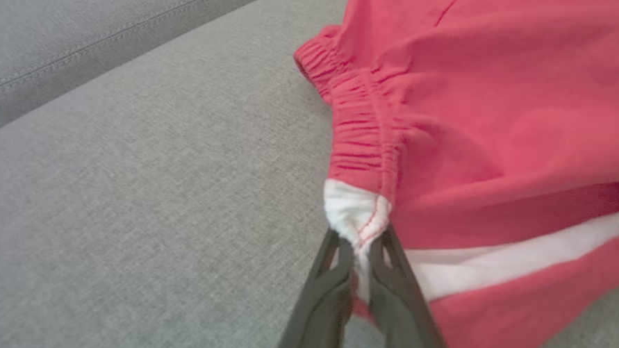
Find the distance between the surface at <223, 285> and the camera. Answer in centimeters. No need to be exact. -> Depth: 13 centimeters.
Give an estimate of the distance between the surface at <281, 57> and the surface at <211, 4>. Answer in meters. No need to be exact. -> 0.28 meters
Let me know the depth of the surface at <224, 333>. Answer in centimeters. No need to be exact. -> I'd say 12 centimeters.
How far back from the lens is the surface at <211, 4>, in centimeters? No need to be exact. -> 46 centimeters or so.
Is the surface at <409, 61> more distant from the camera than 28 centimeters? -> nope
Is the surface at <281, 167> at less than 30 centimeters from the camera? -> yep
